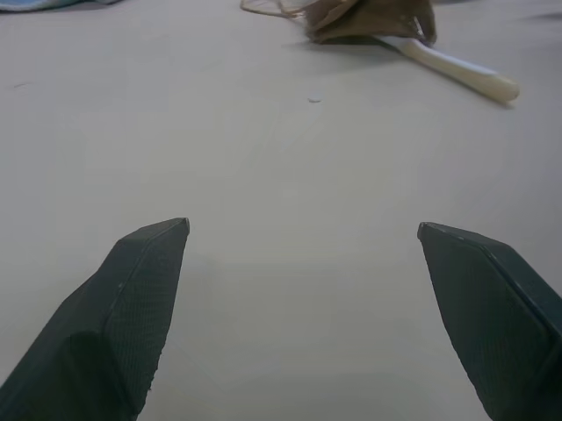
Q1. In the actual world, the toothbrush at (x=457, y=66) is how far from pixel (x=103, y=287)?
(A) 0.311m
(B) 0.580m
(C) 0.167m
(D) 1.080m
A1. A

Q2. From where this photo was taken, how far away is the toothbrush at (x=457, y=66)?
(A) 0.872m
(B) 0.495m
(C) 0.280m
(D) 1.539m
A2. C

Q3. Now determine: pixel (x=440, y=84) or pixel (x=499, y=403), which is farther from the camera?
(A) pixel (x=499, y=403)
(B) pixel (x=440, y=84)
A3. B

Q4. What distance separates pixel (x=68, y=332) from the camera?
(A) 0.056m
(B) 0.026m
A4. A

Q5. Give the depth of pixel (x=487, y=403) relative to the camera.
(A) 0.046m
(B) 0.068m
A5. B

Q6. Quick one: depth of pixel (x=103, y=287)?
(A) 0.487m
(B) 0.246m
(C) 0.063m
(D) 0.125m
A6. C

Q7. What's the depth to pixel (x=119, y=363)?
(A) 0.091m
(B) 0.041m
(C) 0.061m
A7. C

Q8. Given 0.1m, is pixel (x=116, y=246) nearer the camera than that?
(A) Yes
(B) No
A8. A

